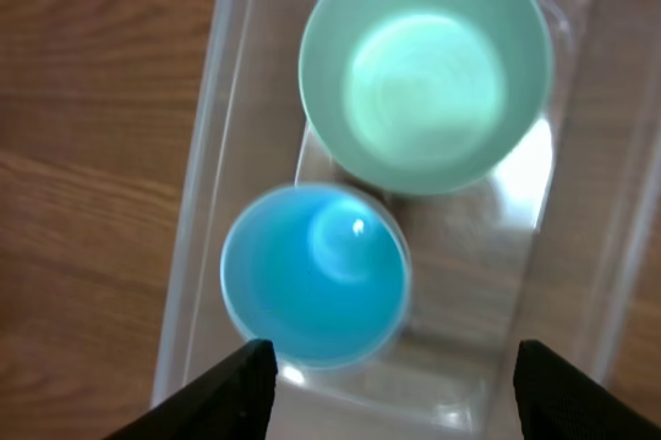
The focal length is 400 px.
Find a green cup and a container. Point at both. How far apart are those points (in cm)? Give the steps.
Green cup: pixel (425, 71), depth ~ 23.6 cm
Container: pixel (526, 243), depth ~ 25.2 cm
Offset in the image plane ~ 12.3 cm
Depth offset = 25.2 - 23.6 = 1.6 cm
Straight-line distance = sqrt(offset in the image plane**2 + depth offset**2) = sqrt(12.3**2 + 1.6**2) = 12.4 cm
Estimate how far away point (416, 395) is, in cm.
26.8
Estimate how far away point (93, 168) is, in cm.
28.3
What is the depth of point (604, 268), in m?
0.25
